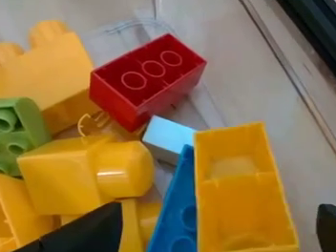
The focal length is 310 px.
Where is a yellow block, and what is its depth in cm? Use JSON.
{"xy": [238, 204], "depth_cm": 12.2}
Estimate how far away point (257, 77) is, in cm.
21.1
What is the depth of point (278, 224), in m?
0.11
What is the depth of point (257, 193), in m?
0.12
